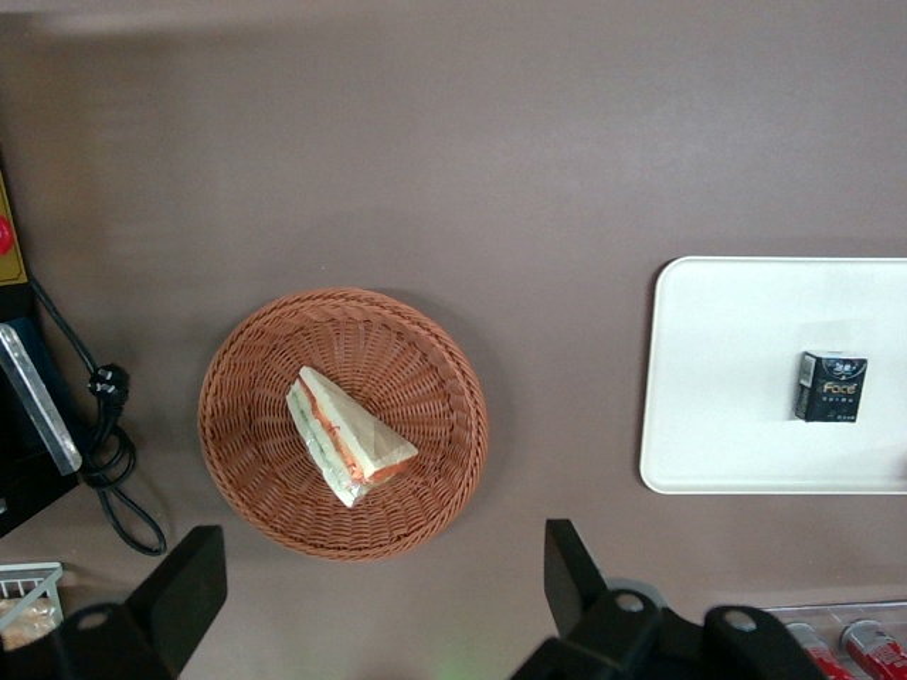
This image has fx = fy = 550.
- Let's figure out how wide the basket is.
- 11.4 inches
